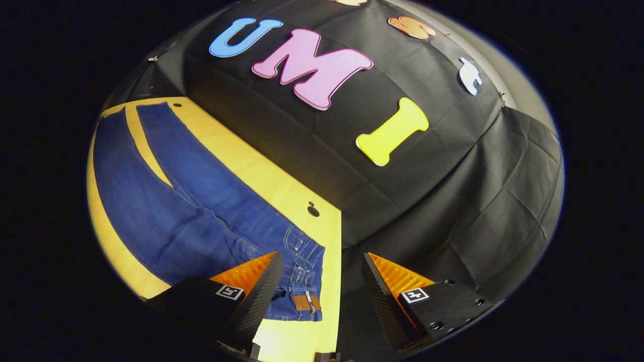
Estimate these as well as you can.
The camera sees the waist at (302, 281) at a depth of 282 mm.
From the lens, the spot at pixel (299, 112) is about 486 mm away.
Measured from the camera, the spot at pixel (306, 255) is 371 mm away.
